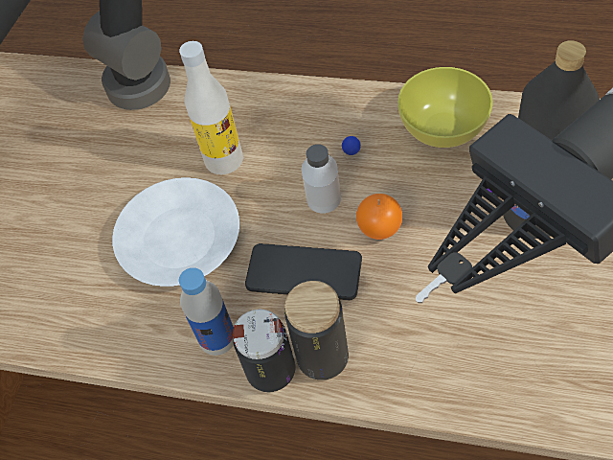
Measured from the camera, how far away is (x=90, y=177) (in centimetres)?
126.8

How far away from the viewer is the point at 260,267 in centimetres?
113.9

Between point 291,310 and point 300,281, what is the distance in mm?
183

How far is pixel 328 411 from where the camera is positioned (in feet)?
3.36

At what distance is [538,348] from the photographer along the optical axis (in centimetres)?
104.2

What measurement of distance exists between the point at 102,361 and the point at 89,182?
12.05 inches

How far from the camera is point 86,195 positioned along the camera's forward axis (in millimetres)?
1249

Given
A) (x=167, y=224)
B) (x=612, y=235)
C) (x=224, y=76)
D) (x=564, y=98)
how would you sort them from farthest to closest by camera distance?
(x=224, y=76) > (x=167, y=224) > (x=564, y=98) > (x=612, y=235)

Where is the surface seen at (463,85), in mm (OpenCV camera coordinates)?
(237, -218, 1247)

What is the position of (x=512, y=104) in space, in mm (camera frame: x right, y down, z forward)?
(316, -191, 1261)

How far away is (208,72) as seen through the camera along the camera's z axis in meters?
1.10

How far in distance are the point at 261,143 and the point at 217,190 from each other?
11.9 centimetres

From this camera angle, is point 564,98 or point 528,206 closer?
point 528,206

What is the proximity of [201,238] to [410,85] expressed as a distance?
1.266ft

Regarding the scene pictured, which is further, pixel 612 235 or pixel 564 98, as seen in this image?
pixel 564 98

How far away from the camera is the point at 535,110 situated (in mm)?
942

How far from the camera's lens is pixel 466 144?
122.9cm

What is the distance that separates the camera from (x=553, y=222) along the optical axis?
2.305 ft

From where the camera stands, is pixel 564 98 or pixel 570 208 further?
pixel 564 98

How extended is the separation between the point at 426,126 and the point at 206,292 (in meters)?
0.47

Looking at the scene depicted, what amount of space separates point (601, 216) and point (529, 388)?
0.40 metres

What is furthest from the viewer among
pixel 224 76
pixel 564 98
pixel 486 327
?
pixel 224 76

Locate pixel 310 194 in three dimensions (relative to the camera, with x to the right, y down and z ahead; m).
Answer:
(0.006, -0.050, 1.157)
